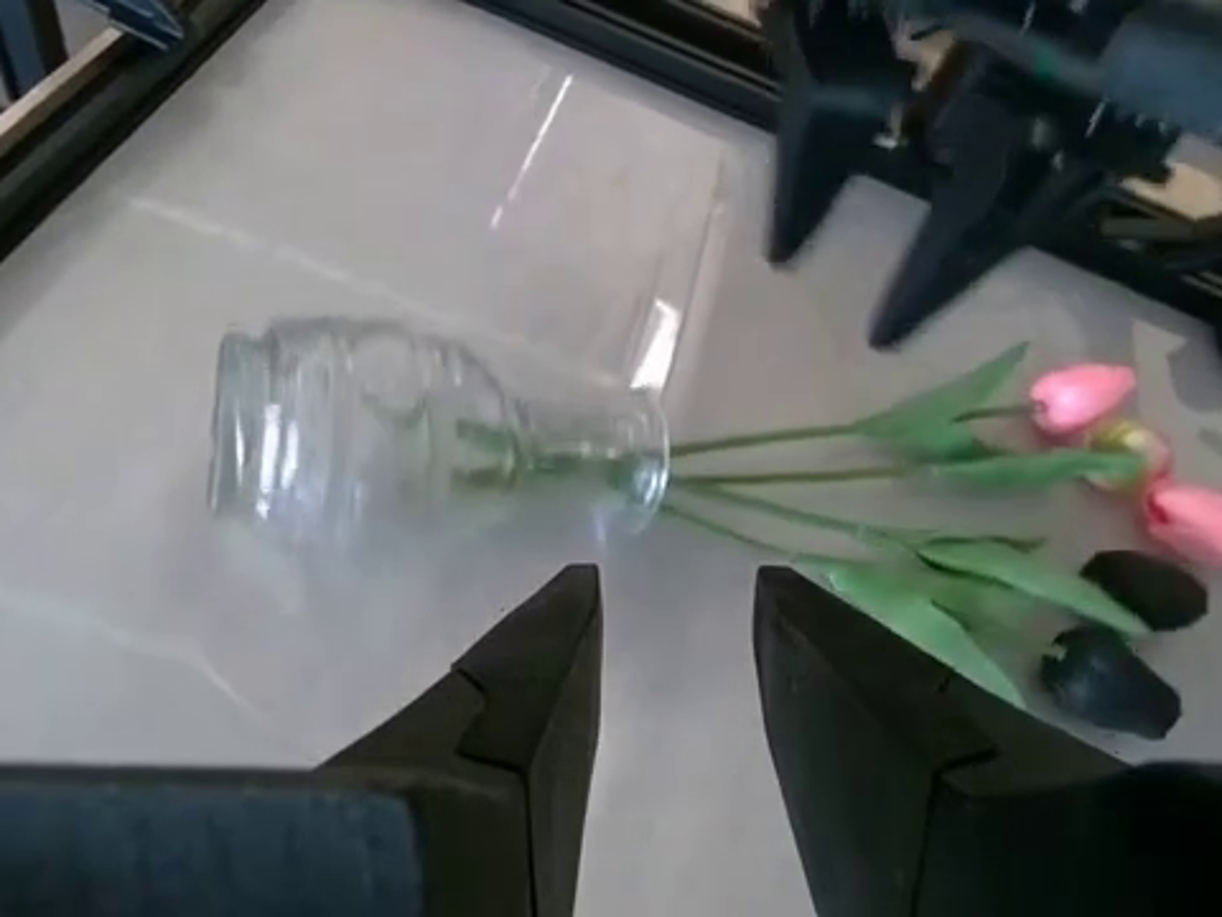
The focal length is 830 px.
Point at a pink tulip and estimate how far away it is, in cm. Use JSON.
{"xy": [1202, 520], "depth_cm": 36.5}
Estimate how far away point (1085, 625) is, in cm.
32.9
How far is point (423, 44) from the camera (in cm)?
41.5
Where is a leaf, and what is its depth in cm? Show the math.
Pixel: (981, 559)
Opposite edges: (936, 542), (1135, 614)
Size in pixels = sqrt((1135 - 936)**2 + (614 - 542)**2) = 212 px
Real size ~ 8.6 cm
Distance from the camera = focal length * real size / size in pixels = 830 * 8.6 / 212 = 33.7 cm
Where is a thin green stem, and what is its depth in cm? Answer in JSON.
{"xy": [795, 434], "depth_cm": 35.0}
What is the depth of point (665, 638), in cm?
28.4
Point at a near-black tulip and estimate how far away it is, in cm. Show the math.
Pixel: (1106, 689)
Opposite edges: (1057, 638), (1156, 737)
Size in pixels = sqrt((1156 - 1057)**2 + (737 - 638)**2) = 140 px
Real size ~ 5.0 cm
Distance from the camera = focal length * real size / size in pixels = 830 * 5.0 / 140 = 29.6 cm
